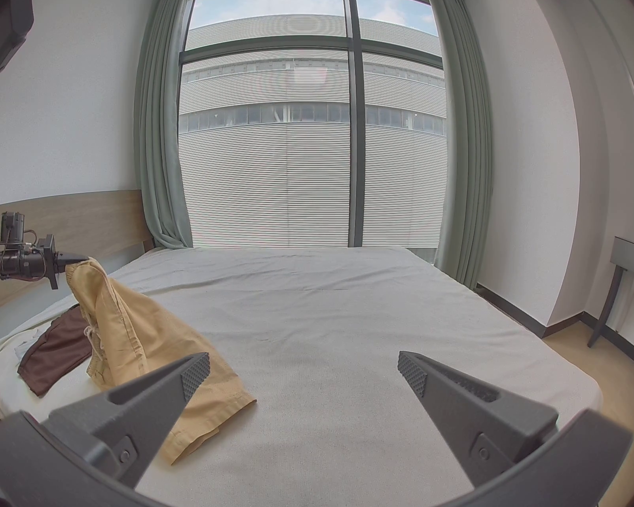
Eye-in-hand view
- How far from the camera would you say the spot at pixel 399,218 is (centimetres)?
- The depth is 151.8 cm.
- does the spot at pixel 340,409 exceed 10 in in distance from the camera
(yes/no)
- yes
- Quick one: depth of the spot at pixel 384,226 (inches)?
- 60.2 in, roughly.
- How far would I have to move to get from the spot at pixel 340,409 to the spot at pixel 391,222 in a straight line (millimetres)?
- ~1405 mm
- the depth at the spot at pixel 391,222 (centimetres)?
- About 152.2 cm.
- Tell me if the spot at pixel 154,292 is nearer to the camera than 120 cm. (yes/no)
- yes
